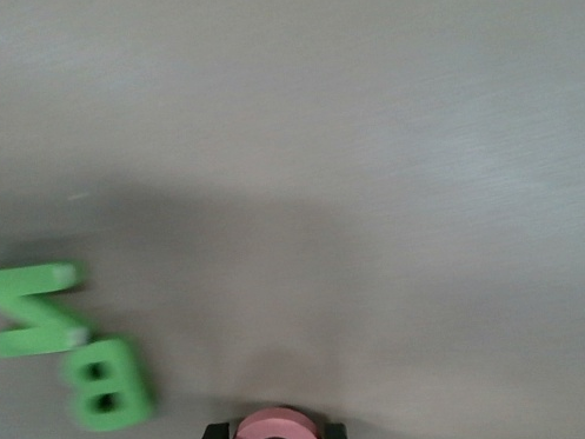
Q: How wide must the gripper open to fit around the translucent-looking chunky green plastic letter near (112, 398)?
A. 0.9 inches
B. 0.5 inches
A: A. 0.9 inches
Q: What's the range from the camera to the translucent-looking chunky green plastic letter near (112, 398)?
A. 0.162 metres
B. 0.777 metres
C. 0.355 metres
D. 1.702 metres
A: A. 0.162 metres
